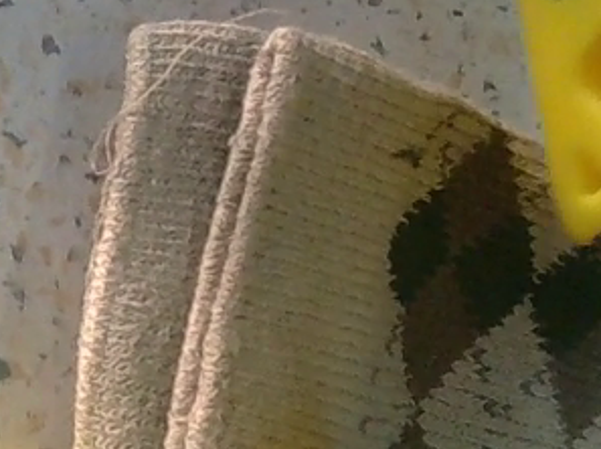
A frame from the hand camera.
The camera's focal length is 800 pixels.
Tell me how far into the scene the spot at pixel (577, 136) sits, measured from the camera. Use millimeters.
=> About 93 mm.
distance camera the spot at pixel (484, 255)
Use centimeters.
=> Somewhere near 11.3 cm.
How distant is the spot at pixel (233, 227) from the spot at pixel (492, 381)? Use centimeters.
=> I get 4.3 cm.
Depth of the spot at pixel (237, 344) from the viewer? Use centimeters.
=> The spot at pixel (237, 344) sits about 9.2 cm away.
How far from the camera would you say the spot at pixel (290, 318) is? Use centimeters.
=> About 9.6 cm from the camera.
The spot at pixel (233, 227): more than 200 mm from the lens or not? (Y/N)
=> N.
